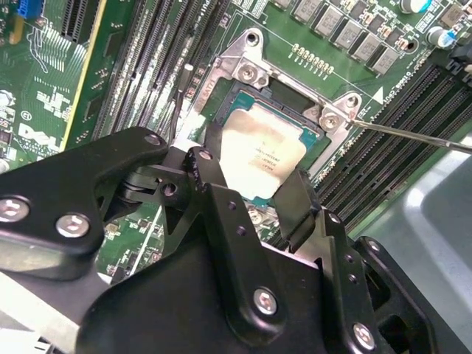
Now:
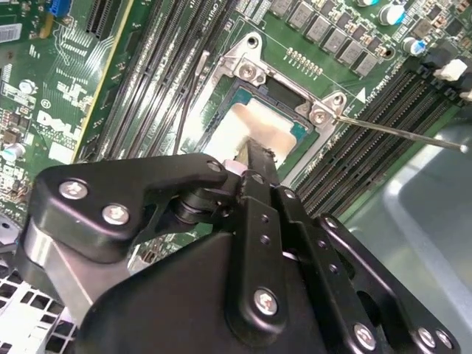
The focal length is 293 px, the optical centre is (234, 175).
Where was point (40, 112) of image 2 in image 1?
[21, 125]
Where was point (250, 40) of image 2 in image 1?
[250, 37]
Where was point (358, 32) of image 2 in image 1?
[374, 23]
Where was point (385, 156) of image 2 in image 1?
[405, 162]
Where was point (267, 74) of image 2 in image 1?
[270, 76]
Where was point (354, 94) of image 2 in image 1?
[370, 95]
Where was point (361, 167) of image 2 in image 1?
[378, 175]
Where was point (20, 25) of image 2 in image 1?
out of view
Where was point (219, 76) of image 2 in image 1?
[215, 79]
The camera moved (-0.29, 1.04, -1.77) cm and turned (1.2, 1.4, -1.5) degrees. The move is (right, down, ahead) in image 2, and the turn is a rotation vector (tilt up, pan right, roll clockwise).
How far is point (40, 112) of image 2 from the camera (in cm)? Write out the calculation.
In image 1: (21, 125)
Lens distortion: small
Without the rotation = (21, 125) rotated by (-1.2, -1.4, 1.5) degrees = (12, 125)
Shift in x = 12 - 40 = -28 px
Pixels from centre = 12 - 234 = -222 px
Depth = (focal length * move right - pixels from centre * move ahead) / shift = (293 * (-0.29) - (-222) * (-1.77)) / (-28) = (-84.97 - 392.94) / (-28) = -477.91 / (-28) = 17.1 cm
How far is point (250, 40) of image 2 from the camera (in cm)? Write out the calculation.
In image 1: (250, 37)
Lens distortion: small
Without the rotation = (250, 37) rotated by (-1.2, -1.4, 1.5) degrees = (246, 45)
Shift in y = 45 - 40 = 5 px, too small to triangulate
Depth ~ 14.7 cm
